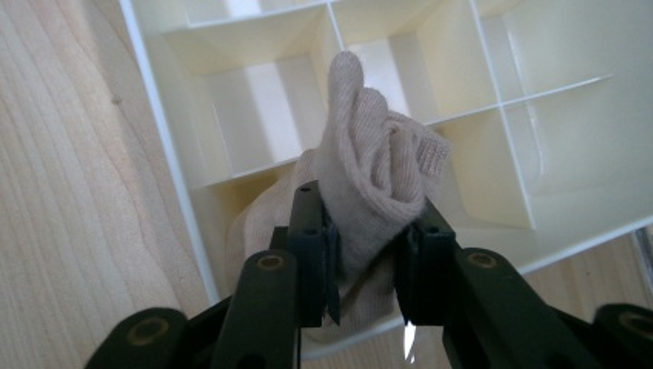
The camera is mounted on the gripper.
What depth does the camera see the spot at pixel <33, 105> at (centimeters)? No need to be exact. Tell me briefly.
The camera sees the spot at pixel <33, 105> at a depth of 15 cm.
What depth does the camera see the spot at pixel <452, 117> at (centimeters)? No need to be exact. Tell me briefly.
The camera sees the spot at pixel <452, 117> at a depth of 14 cm.
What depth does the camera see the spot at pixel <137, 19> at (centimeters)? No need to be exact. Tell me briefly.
The camera sees the spot at pixel <137, 19> at a depth of 9 cm.
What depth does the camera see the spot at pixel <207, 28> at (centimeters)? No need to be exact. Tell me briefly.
The camera sees the spot at pixel <207, 28> at a depth of 12 cm.
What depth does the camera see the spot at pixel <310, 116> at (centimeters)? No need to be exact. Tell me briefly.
The camera sees the spot at pixel <310, 116> at a depth of 18 cm.
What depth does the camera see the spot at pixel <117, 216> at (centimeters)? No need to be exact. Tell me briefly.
The camera sees the spot at pixel <117, 216> at a depth of 16 cm.
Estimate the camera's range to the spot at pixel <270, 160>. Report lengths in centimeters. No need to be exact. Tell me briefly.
Relative to the camera, the spot at pixel <270, 160> sits at a depth of 17 cm.
